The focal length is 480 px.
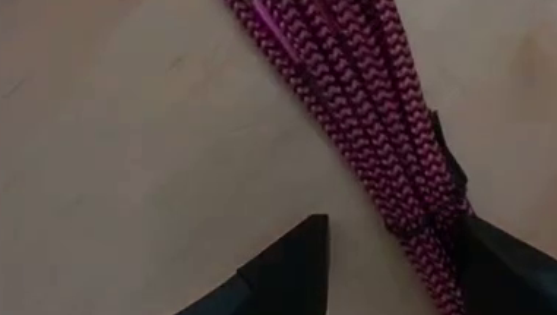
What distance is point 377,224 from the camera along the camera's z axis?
11.3 centimetres

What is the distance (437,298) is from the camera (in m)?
0.108

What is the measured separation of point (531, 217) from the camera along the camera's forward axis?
0.115 m

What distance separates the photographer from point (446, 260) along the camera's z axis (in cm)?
10.8

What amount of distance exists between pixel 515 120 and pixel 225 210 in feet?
0.248

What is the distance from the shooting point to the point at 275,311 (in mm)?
64

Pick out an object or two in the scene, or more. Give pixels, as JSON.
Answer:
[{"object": "purple-magenta braided USB-C cable", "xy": [322, 21]}, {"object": "black tie", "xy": [448, 175]}, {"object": "strands", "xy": [437, 254]}]

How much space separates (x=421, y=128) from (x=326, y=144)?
22mm

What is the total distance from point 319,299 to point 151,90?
0.058 m

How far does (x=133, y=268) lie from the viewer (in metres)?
0.109

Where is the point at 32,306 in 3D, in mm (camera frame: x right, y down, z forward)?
(-51, 31, 108)

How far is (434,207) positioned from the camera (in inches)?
4.17

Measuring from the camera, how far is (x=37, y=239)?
0.108 m

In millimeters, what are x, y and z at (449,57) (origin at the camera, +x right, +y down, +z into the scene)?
(43, -25, 113)

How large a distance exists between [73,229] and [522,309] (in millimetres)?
90
